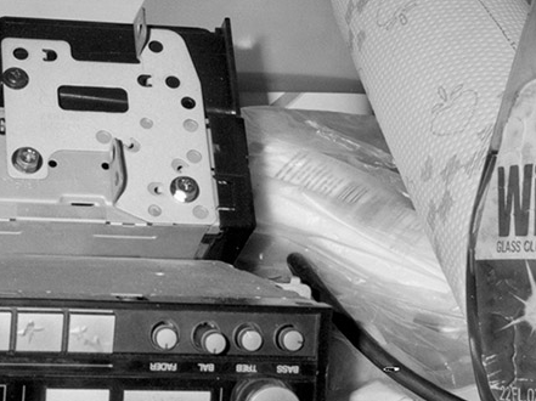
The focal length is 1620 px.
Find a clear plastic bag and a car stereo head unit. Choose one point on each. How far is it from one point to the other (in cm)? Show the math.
Clear plastic bag: pixel (354, 243), depth ≈ 70.5 cm
Car stereo head unit: pixel (26, 360), depth ≈ 53.2 cm
Difference in the image plane ≈ 12.6 cm
Depth difference = 70.5 - 53.2 = 17.3 cm
Straight-line distance = √(difference in the image plane² + depth difference²) = √(12.6² + 17.3²) = 21.4 cm
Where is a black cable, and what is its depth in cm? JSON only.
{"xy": [383, 354], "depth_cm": 66.2}
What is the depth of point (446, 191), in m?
0.63
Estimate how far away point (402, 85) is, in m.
0.67
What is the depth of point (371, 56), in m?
0.69
